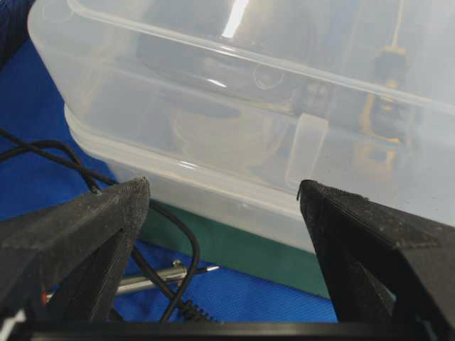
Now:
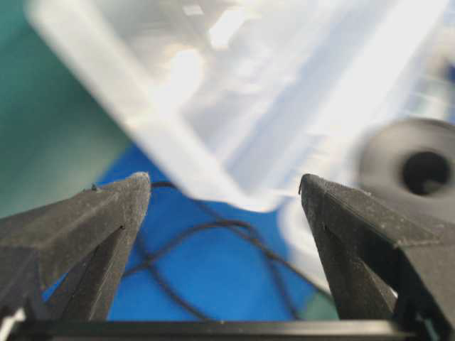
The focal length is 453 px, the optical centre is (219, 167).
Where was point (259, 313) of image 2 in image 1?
hidden
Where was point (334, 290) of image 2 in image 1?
on the gripper
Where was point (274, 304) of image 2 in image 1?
hidden
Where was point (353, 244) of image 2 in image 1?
on the gripper
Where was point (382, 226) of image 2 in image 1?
on the gripper
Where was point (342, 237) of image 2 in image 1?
on the gripper
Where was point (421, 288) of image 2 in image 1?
on the gripper
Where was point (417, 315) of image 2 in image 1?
on the gripper
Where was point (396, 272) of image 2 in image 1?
on the gripper
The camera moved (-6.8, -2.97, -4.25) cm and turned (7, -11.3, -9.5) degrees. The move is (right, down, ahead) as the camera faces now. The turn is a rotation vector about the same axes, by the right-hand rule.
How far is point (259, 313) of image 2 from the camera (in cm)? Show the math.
In image 1: hidden, so can't triangulate
Depth ≈ 31.1 cm
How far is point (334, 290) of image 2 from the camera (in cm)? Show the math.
In image 1: it moves with the camera, so can't triangulate
Depth ≈ 13.1 cm
